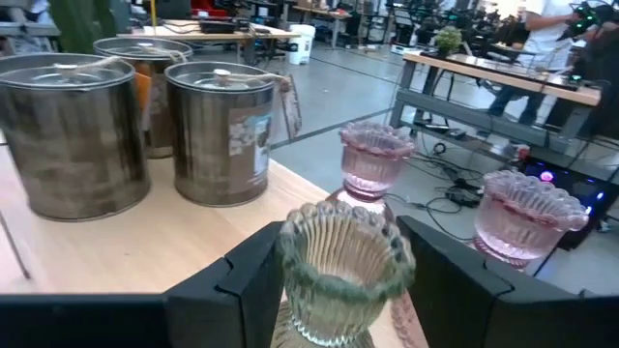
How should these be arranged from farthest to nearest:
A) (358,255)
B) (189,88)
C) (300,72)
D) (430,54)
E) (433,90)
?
(300,72) → (433,90) → (430,54) → (189,88) → (358,255)

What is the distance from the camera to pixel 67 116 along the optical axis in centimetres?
17.3

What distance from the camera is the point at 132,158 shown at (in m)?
0.216

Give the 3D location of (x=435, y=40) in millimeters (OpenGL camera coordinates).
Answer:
(965, 1059, -2409)

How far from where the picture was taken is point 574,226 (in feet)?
0.388

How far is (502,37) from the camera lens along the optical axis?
101.84 inches

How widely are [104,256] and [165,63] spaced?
0.513 feet

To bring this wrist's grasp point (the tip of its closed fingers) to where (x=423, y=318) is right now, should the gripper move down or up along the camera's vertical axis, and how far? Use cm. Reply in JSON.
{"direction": "down", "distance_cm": 2.1}

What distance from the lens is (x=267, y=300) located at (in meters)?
0.077

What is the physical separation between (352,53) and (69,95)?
6.423m

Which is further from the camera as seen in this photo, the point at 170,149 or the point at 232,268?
the point at 170,149

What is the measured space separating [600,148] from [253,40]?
3640 mm

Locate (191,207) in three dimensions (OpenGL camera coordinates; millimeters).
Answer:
(-90, -23, -233)

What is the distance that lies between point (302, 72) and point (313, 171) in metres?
3.039

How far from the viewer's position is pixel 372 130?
17.7cm

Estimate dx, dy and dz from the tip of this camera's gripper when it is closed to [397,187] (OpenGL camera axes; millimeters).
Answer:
(625, -58, -2206)

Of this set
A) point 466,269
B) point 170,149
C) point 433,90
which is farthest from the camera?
point 433,90

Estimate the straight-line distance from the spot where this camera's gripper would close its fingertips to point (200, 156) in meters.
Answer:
0.143

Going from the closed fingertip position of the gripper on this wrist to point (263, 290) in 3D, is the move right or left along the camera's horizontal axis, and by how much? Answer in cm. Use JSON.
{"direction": "left", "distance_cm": 2.2}

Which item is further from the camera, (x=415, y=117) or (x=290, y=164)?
(x=415, y=117)

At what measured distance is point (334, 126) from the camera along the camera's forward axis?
10.526 ft

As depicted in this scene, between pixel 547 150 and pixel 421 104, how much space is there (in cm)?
93.5

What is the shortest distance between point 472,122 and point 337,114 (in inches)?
60.14

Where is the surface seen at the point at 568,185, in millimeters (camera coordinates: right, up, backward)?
(1518, -50, -1828)

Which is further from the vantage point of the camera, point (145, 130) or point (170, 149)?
point (170, 149)

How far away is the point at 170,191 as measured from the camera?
24.6cm

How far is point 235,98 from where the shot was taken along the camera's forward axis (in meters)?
0.201
